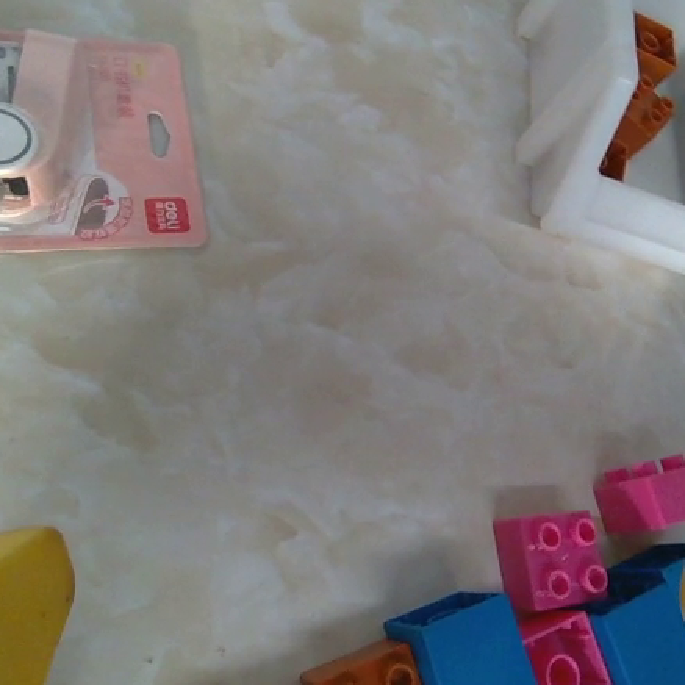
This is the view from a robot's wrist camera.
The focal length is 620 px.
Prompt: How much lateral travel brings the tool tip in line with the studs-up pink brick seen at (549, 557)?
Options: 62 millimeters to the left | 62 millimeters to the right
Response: 62 millimeters to the right

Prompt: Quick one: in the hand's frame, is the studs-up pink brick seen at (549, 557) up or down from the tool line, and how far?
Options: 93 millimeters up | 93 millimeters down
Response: 93 millimeters down

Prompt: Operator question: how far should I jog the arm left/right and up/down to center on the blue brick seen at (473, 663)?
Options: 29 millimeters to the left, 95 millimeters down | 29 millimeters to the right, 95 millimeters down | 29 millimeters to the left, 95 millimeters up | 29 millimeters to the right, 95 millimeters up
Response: 29 millimeters to the right, 95 millimeters down

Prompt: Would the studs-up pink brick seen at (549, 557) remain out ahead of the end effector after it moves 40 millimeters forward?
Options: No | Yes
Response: Yes

